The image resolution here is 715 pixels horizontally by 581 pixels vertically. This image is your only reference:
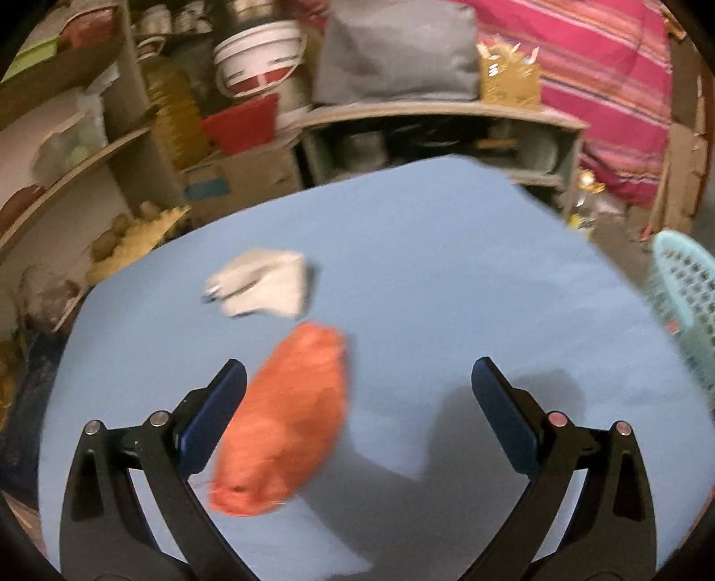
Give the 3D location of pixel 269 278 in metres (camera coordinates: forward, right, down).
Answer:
(0.225, -0.075, -0.005)

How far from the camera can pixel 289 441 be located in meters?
0.135

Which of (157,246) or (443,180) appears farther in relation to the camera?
(157,246)

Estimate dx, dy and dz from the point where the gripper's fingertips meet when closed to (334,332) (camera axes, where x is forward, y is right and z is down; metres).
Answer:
(0.051, -0.015, -0.003)

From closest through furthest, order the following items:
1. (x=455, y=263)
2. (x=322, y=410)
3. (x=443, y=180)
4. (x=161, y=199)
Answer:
(x=322, y=410) → (x=455, y=263) → (x=443, y=180) → (x=161, y=199)

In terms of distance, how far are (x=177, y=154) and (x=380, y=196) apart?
0.660 metres

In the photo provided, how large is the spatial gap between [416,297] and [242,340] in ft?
0.465

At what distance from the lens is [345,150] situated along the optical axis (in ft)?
2.377

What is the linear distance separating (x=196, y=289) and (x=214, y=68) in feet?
2.909

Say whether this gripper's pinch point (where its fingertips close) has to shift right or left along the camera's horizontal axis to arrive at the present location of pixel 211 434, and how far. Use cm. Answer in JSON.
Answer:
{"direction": "left", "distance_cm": 4.8}

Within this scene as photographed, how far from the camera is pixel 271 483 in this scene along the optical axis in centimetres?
11.8

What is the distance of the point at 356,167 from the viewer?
75.0 cm

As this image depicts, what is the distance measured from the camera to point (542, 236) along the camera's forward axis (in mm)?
233

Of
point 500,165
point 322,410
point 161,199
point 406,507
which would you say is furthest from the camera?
point 500,165

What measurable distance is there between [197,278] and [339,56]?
0.729 m

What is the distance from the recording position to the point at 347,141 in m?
0.699

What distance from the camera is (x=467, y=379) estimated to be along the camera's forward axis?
0.503ft

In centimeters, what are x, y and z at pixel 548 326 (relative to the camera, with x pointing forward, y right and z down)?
(16.4, 13.9, 3.1)

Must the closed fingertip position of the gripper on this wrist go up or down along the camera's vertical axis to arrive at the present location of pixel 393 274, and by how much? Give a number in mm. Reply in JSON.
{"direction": "up", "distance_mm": 43}

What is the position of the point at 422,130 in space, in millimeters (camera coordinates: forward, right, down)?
(668, 181, -429)

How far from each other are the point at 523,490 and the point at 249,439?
0.158 metres

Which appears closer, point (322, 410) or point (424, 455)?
point (424, 455)

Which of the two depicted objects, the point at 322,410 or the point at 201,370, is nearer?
the point at 322,410

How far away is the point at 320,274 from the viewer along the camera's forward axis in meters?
0.246

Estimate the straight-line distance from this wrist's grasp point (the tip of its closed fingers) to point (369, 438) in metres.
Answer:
0.053

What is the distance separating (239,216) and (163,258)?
0.429 ft

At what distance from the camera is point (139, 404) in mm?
167
